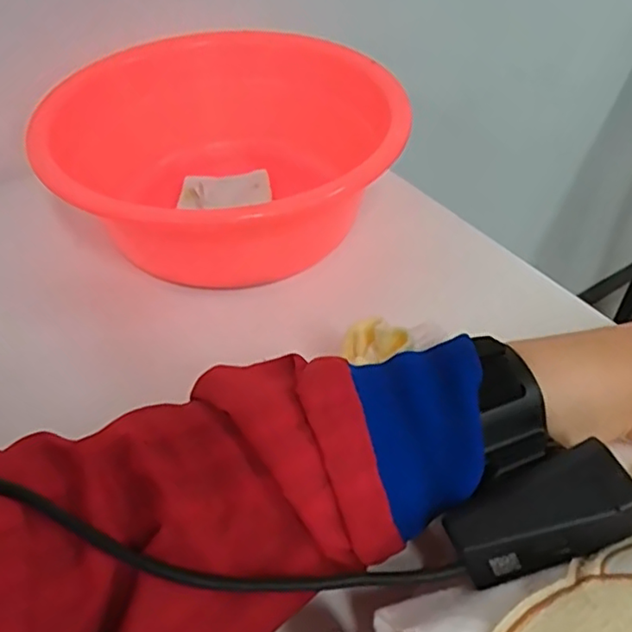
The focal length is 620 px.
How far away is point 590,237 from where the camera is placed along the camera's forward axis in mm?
1269

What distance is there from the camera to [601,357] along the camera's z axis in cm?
26.1

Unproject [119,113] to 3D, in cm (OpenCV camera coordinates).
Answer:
(-15.1, -15.5, 47.8)

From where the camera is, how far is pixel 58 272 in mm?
510

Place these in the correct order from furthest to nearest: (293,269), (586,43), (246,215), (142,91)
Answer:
(586,43), (142,91), (293,269), (246,215)

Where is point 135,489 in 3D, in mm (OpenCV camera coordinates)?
(-69, 66, 237)

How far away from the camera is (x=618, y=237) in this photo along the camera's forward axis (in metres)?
1.323

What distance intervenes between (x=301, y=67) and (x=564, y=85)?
2.020 feet

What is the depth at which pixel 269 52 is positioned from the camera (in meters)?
0.519

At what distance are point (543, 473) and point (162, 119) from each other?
406 mm

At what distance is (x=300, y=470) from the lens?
237mm

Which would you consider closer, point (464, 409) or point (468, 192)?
point (464, 409)

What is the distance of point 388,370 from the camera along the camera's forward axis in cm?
27.1

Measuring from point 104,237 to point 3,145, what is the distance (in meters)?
0.138

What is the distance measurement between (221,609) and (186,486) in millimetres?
48

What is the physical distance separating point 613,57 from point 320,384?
95.3 centimetres

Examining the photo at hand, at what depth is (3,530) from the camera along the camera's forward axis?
207 mm

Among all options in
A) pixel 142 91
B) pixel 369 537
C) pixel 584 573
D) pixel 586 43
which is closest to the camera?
pixel 584 573

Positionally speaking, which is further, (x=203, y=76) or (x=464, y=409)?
(x=203, y=76)

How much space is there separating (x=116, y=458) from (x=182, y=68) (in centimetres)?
36.5

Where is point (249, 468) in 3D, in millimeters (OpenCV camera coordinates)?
(-26, 59, 240)

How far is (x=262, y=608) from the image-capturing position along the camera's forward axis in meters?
0.241

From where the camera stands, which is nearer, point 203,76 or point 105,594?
point 105,594
